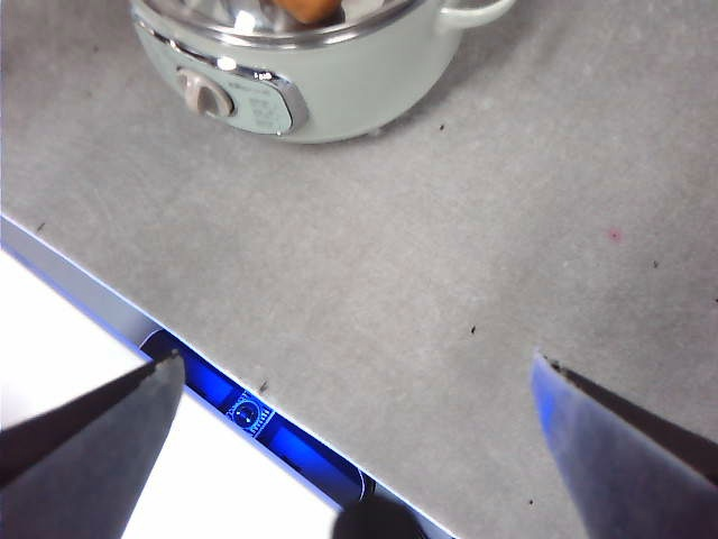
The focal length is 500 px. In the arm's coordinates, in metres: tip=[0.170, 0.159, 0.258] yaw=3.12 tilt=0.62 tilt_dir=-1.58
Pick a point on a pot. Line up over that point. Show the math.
Pot: pixel (273, 75)
Going straight down, the gripper lands at: (367, 384)
Offset right in the picture: about -0.058 m
Offset up in the picture: about 0.178 m
Picture right, in the arm's axes = (cos(yaw), sin(yaw)) = (cos(3.12), sin(3.12)) = (-1.000, 0.022)
Picture up, in the arm's axes = (-sin(yaw), cos(yaw)) = (-0.022, -1.000)
Move = offset right * picture right + offset up * picture up = -0.058 * (-1.000, 0.022) + 0.178 * (-0.022, -1.000) = (0.054, -0.179) m
New position = tip + move = (0.170, 0.159) + (0.054, -0.179) = (0.224, -0.020) m
Length of the move = sqrt(0.054^2 + (-0.179)^2) = 0.187 m
Lined up to begin with (within 0.02 m)? 0.187 >= 0.02, so no
